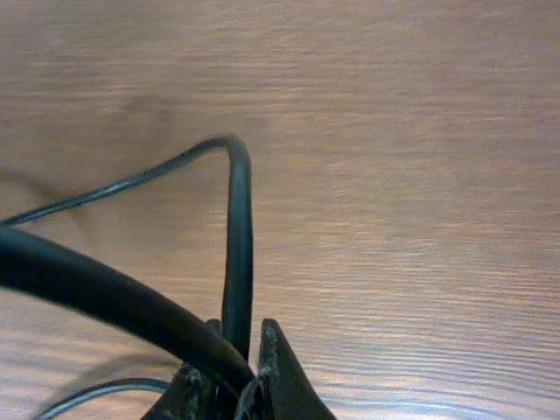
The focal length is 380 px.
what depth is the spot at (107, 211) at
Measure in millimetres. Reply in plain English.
In camera coordinates, the spot at (107, 211) has a depth of 216 millimetres.
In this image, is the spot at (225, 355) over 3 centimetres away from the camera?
Yes.
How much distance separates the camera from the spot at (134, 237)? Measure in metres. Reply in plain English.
The distance between the lens and the spot at (134, 237) is 0.213 metres.
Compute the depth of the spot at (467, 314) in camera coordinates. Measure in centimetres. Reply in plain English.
Along the camera's viewing axis, the spot at (467, 314) is 20.9 centimetres out.
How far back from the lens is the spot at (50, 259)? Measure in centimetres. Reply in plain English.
Seen from the camera, the spot at (50, 259) lies at a depth of 4.7 centimetres.
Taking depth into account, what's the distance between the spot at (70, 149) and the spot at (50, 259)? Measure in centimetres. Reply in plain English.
The real-world distance between the spot at (70, 149) and the spot at (50, 259) is approximately 20.7 centimetres.
